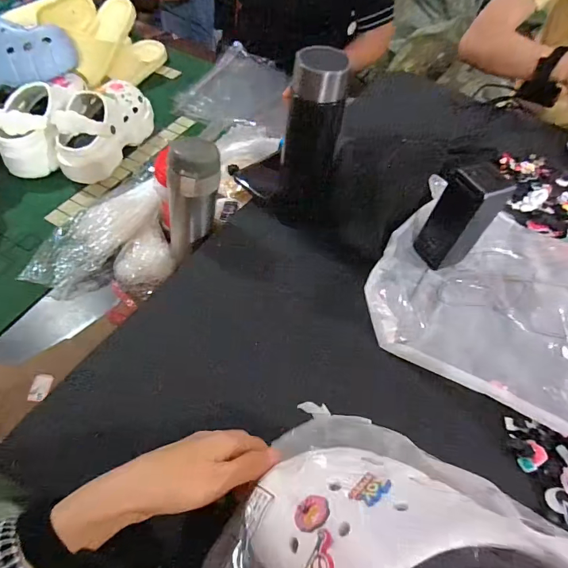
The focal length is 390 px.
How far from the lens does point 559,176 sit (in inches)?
27.75

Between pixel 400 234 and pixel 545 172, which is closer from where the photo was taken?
pixel 400 234

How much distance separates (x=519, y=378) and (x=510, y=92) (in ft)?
2.26

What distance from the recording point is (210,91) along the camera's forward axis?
94.0 centimetres

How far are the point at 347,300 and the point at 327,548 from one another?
1.092 ft

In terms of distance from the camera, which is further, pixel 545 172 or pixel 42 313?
pixel 545 172

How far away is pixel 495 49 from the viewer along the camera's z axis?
0.81 metres

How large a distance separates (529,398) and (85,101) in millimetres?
877

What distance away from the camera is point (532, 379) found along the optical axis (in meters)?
0.42

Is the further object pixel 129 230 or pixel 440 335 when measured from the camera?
pixel 129 230

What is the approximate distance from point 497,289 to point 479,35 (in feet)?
1.90

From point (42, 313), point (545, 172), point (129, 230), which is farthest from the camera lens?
point (545, 172)

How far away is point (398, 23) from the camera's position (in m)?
1.91

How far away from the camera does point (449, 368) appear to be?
1.417 feet

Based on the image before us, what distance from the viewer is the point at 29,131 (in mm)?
687

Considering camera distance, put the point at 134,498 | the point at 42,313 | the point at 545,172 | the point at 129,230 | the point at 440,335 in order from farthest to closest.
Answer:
the point at 545,172, the point at 129,230, the point at 42,313, the point at 440,335, the point at 134,498

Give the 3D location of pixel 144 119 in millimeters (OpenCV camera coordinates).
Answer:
(-286, -329, 800)

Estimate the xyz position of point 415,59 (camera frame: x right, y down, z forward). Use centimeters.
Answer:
(37.2, -63.4, 120.4)

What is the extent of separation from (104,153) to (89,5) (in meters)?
0.42

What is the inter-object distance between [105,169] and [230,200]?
10.81 inches

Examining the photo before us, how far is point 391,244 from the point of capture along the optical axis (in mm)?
537

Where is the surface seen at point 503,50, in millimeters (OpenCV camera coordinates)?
(408, -432, 802)

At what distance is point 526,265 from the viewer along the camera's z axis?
1.795 ft
